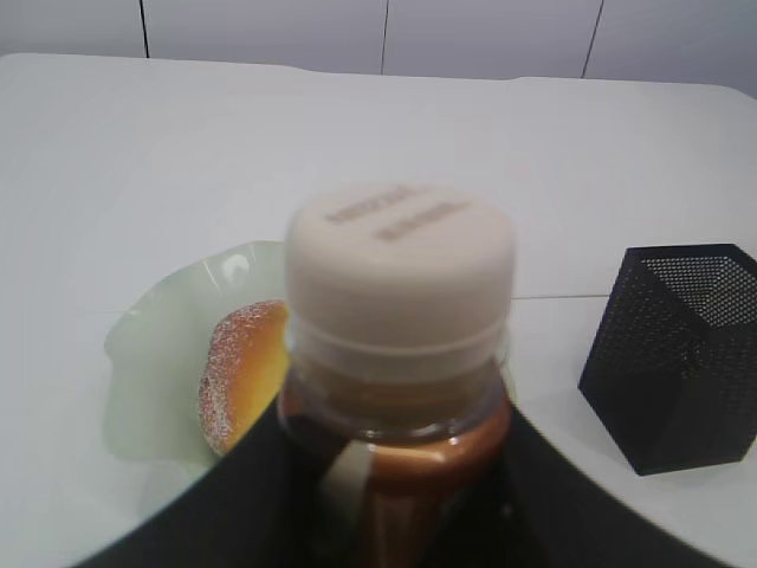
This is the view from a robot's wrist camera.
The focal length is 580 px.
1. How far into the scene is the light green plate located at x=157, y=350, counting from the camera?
33.3 cm
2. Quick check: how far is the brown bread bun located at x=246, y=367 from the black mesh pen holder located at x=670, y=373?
22.2 cm
